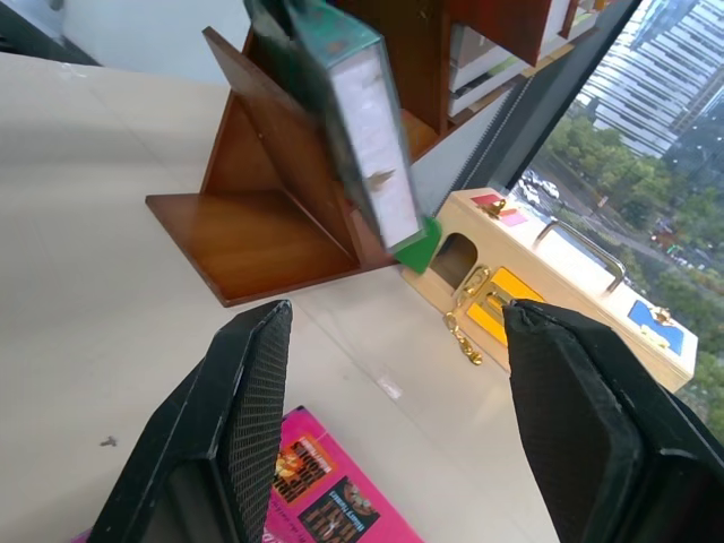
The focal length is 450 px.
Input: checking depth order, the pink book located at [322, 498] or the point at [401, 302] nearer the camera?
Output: the pink book located at [322, 498]
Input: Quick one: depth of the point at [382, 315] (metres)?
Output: 0.454 meters
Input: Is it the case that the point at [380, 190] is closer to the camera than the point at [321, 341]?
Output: yes
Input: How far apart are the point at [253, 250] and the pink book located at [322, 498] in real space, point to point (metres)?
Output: 0.240 meters
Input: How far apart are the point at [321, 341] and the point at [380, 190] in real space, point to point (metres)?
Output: 0.171 meters
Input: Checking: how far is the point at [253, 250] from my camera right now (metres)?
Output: 0.422 meters
